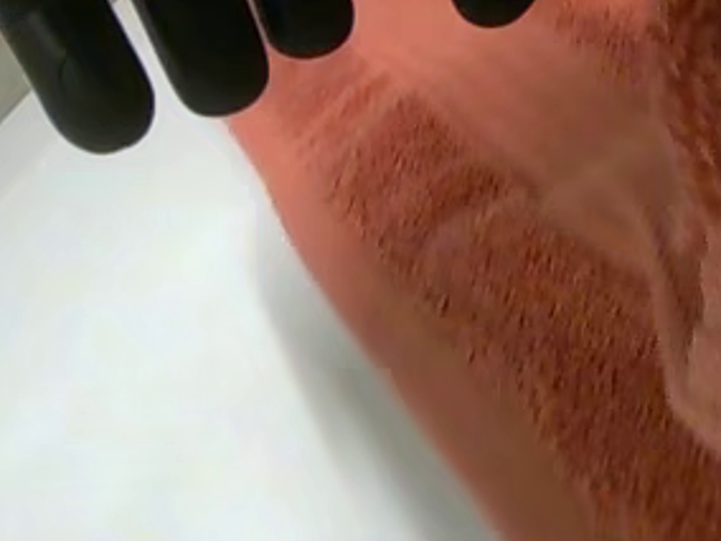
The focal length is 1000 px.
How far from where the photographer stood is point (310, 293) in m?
0.221

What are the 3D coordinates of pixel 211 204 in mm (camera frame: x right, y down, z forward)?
(-43, -20, 292)

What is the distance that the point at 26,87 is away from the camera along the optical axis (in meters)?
0.634

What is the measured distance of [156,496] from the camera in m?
0.217

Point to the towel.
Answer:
(643, 321)

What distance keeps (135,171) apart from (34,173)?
13.3cm

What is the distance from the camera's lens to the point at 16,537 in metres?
0.253

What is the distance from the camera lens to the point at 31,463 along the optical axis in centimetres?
27.2

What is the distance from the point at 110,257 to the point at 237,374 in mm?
120

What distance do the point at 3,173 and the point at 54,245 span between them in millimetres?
169

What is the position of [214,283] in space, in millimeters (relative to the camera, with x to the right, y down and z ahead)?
(-37, 3, 260)

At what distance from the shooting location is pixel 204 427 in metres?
0.220

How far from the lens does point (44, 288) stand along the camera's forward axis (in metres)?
0.356

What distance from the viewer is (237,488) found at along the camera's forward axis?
0.646 feet
